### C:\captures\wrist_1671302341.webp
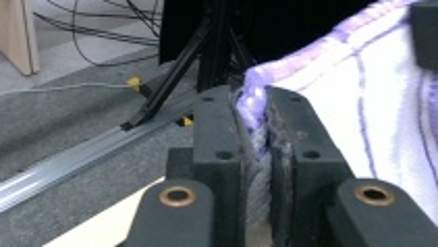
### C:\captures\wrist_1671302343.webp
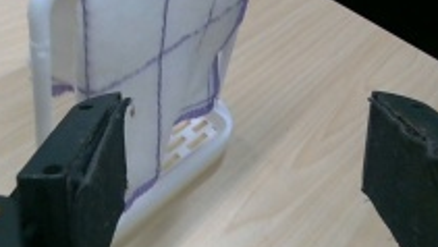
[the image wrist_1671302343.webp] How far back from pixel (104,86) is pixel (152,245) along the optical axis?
~10.6 centimeters
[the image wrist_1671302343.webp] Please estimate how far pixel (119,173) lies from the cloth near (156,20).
~11.4 centimeters
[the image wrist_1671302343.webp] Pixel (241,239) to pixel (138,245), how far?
~7.1 centimeters
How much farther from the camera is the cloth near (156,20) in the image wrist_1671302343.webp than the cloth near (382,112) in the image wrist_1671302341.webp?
6.7 centimeters
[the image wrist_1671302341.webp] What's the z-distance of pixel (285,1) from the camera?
~130.3 centimeters
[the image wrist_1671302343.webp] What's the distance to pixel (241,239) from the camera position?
~31.7 centimeters
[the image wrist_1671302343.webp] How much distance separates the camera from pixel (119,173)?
~9.6 centimeters
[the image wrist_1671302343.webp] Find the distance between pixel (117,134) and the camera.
~9.5 centimeters
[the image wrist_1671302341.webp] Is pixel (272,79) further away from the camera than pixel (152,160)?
No
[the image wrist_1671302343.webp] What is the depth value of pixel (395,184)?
~9.0 centimeters
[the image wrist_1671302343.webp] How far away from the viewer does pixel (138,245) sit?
~29.7 centimeters
